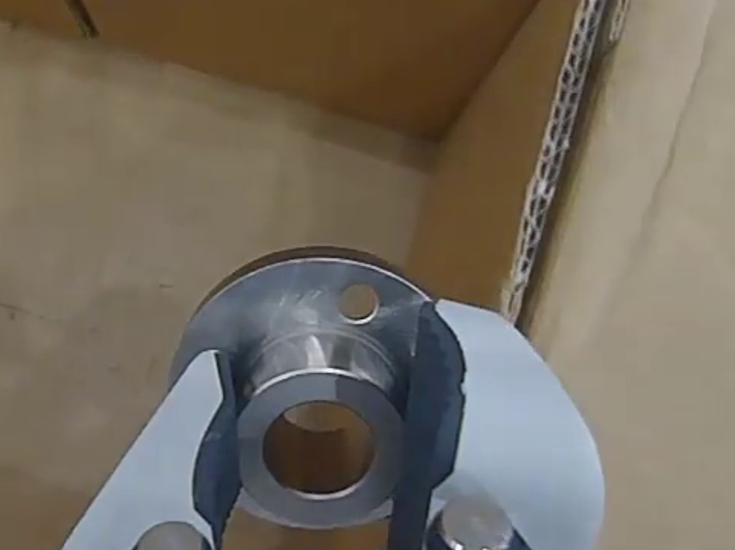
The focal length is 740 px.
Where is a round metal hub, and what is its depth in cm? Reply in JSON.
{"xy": [300, 329], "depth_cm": 12.7}
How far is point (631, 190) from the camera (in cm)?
14.0
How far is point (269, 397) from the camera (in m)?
0.12
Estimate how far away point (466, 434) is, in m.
0.10
